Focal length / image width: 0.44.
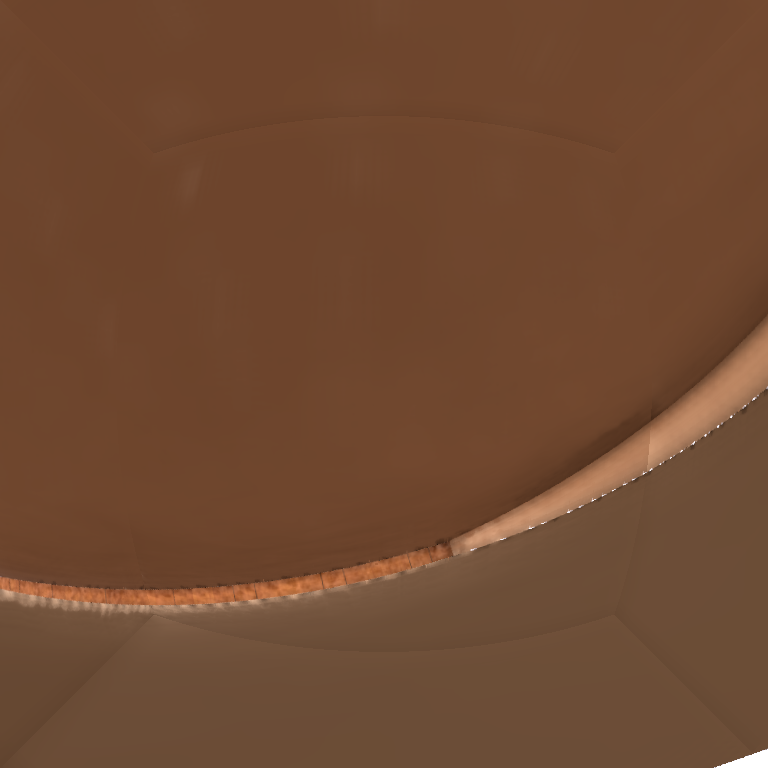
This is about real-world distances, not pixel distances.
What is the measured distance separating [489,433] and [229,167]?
0.268m

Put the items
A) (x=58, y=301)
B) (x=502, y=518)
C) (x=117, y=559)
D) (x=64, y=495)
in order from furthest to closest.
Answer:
(x=502, y=518), (x=117, y=559), (x=64, y=495), (x=58, y=301)

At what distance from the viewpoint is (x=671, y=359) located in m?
0.285

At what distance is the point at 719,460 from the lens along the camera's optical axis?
83 mm

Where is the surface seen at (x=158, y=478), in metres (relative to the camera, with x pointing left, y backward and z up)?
(0.155, -0.193, -0.065)

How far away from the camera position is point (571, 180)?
0.089 m

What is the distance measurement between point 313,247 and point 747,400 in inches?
29.50

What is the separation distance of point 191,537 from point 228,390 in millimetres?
345

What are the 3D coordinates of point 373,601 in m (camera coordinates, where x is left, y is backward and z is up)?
(0.006, -0.167, -0.124)

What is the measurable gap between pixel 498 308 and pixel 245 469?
184 millimetres

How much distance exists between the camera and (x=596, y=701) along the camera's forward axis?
0.041ft

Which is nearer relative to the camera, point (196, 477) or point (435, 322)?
point (435, 322)

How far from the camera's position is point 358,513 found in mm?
421

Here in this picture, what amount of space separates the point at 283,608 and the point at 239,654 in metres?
0.261

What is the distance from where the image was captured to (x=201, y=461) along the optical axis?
0.187 metres

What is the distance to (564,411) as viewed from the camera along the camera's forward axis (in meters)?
0.298

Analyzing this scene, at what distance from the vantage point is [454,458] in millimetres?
315

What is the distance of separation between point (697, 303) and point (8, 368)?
0.431m

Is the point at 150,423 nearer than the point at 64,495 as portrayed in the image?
Yes

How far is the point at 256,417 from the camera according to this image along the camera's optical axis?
0.162 metres

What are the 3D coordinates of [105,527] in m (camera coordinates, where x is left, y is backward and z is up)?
(0.312, -0.268, -0.161)

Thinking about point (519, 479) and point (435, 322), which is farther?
point (519, 479)

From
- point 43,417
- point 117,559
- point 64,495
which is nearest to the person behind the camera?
point 43,417
